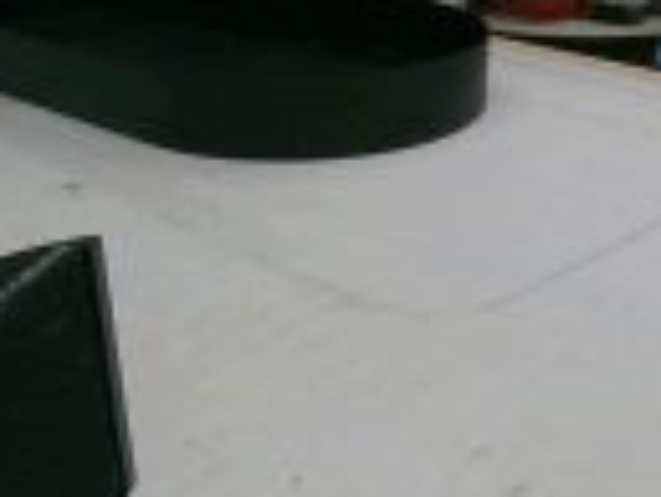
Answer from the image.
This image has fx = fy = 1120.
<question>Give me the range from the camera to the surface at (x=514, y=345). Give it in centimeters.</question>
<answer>It's about 27.6 cm away.</answer>
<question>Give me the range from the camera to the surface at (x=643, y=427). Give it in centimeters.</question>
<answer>It's about 23.8 cm away.</answer>
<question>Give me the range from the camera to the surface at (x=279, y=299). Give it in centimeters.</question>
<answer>It's about 30.8 cm away.</answer>
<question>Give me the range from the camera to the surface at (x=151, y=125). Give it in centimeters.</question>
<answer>It's about 42.9 cm away.</answer>
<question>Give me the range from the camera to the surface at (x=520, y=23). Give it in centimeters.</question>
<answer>It's about 280.8 cm away.</answer>
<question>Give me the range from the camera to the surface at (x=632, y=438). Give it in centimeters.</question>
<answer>It's about 23.4 cm away.</answer>
